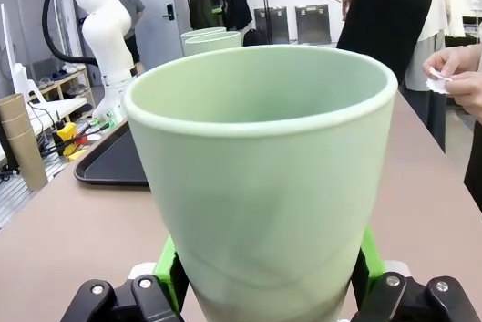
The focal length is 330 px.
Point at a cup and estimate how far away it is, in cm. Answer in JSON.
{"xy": [223, 39], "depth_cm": 45.8}
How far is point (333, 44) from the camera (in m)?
4.181
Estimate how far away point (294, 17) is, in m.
4.118
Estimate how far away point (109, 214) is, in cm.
36.6
